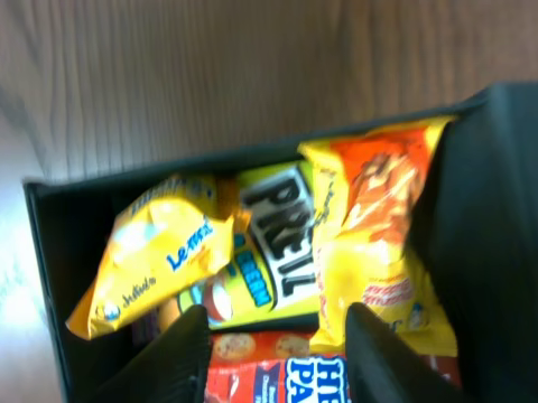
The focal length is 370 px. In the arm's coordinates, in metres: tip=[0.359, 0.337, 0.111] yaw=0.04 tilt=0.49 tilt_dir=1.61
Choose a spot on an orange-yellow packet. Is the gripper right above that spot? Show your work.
Orange-yellow packet: at (371, 166)
Spot straight below the gripper: (272, 281)
Error right in the picture ≈ 0.040 m
Error up in the picture ≈ 0.052 m
Picture right, in the arm's axes = (cos(yaw), sin(yaw)) = (cos(0.04), sin(0.04)) = (0.999, 0.040)
Picture up, in the arm's axes = (-sin(yaw), cos(yaw)) = (-0.040, 0.999)
Move = error right · picture right + error up · picture up = 0.040 · (0.999, 0.040) + 0.052 · (-0.040, 0.999) = (0.038, 0.054) m
New position = tip + move = (0.359, 0.337) + (0.038, 0.054) = (0.397, 0.391) m
Distance to move = √(0.038² + 0.054²) = 0.066 m
Lined up (within 0.02 m)? 0.066 ≥ 0.02, so no
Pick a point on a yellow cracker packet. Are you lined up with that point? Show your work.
Yellow cracker packet: at (169, 245)
Spot straight below the gripper: (272, 281)
Error right in the picture ≈ -0.039 m
Error up in the picture ≈ 0.020 m
Picture right, in the arm's axes = (cos(yaw), sin(yaw)) = (cos(0.04), sin(0.04)) = (0.999, 0.040)
Picture up, in the arm's axes = (-sin(yaw), cos(yaw)) = (-0.040, 0.999)
Move = error right · picture right + error up · picture up = -0.039 · (0.999, 0.040) + 0.020 · (-0.040, 0.999) = (-0.040, 0.018) m
New position = tip + move = (0.359, 0.337) + (-0.040, 0.018) = (0.319, 0.355) m
Distance to move = √((-0.040)² + 0.018²) = 0.044 m
Lined up (within 0.02 m)? 0.044 ≥ 0.02, so no
